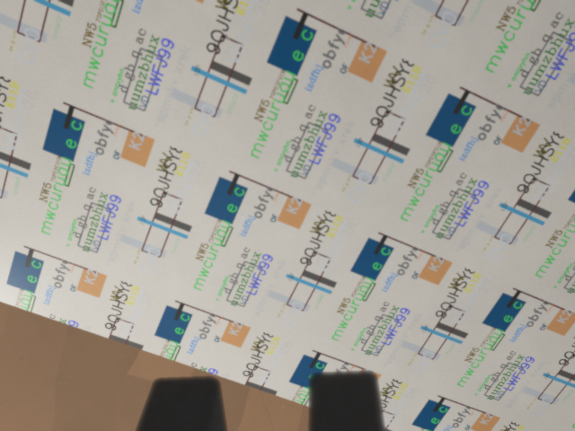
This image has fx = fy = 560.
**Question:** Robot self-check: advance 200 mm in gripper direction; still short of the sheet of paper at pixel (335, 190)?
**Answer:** nope

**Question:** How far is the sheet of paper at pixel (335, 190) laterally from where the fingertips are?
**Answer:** Approximately 1.4 cm right.

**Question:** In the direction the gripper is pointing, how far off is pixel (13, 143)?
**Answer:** 9.6 cm or so.

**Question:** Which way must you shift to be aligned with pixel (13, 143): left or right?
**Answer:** Looks like left.

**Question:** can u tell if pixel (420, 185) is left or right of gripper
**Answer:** My answer: right.

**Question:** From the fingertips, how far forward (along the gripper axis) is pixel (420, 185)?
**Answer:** I'd say 9.7 cm.

